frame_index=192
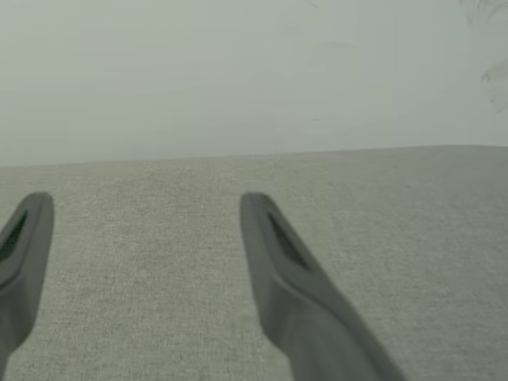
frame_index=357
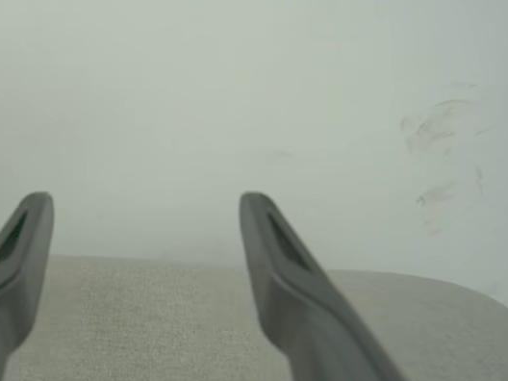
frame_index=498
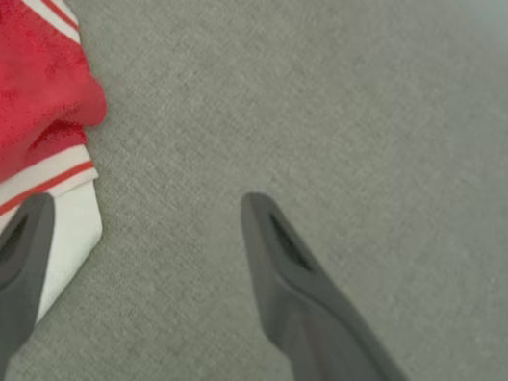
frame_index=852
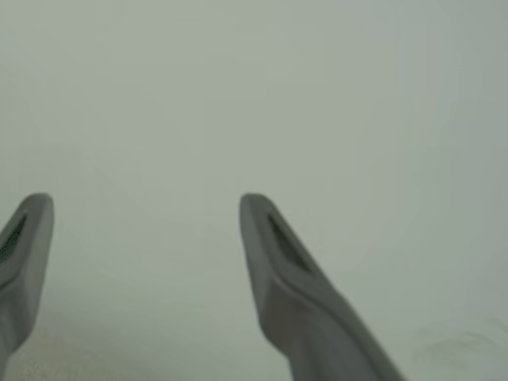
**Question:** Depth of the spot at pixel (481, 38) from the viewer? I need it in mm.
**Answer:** 489

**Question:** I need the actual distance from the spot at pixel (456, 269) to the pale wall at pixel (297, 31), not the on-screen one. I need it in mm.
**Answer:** 299

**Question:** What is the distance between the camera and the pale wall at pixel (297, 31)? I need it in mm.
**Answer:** 481

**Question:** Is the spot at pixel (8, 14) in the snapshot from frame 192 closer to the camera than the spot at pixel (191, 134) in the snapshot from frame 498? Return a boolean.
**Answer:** false

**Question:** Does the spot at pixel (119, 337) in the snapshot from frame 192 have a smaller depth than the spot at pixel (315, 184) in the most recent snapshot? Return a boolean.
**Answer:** true

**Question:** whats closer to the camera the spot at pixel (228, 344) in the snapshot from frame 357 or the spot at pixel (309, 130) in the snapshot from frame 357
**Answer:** spot at pixel (228, 344) in the snapshot from frame 357

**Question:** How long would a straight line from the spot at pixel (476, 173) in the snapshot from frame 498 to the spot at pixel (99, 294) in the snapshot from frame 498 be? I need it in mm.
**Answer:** 237

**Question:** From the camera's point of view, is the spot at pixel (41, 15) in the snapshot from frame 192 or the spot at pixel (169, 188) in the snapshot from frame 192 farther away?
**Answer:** spot at pixel (41, 15) in the snapshot from frame 192

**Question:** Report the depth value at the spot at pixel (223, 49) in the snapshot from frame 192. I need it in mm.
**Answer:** 625

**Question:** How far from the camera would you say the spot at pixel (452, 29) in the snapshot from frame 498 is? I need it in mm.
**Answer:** 343

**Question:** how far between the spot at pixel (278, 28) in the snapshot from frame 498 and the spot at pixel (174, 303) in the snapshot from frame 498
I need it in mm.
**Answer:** 160

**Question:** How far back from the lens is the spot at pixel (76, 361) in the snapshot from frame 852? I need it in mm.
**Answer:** 368

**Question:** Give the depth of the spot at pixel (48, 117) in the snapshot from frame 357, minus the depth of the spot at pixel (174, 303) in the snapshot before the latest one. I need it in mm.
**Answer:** 344

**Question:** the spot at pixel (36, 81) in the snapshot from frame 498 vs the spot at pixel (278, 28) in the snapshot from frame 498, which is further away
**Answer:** spot at pixel (278, 28) in the snapshot from frame 498

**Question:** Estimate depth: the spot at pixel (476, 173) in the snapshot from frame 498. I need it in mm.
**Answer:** 317

